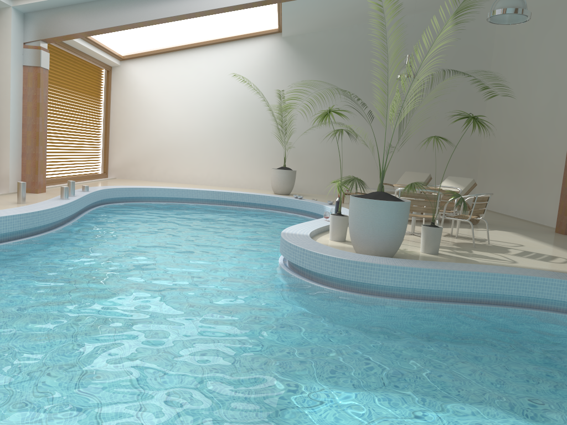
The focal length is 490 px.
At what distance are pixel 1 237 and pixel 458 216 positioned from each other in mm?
5924

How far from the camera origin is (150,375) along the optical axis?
9.09 ft

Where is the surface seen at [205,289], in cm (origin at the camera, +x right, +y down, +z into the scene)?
(-72, 71, 455)

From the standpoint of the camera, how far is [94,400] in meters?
2.46

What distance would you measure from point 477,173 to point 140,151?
367 inches

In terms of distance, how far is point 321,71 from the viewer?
13.3m

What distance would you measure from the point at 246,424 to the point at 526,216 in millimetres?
10087

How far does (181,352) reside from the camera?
312cm

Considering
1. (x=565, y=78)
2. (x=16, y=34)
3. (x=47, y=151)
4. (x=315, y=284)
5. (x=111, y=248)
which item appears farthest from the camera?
(x=47, y=151)

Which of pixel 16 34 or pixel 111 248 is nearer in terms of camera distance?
pixel 111 248

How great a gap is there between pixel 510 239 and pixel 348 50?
7594mm

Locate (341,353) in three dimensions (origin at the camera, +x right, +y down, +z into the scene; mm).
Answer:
(393, 948, 3303)

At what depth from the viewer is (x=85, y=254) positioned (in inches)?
217

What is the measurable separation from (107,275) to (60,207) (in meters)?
2.65

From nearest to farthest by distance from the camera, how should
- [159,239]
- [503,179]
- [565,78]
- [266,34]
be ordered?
[159,239], [565,78], [503,179], [266,34]

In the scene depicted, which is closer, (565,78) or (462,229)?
(462,229)

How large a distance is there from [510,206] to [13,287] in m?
10.6

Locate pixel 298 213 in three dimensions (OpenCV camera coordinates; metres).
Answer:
(0.34, 0.02, 10.83)

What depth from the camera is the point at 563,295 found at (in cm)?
462

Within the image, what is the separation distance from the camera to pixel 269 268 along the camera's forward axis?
18.3ft

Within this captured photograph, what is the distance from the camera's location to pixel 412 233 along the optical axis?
7283mm

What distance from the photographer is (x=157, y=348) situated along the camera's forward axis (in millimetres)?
3146

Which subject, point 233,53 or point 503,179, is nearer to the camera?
point 503,179
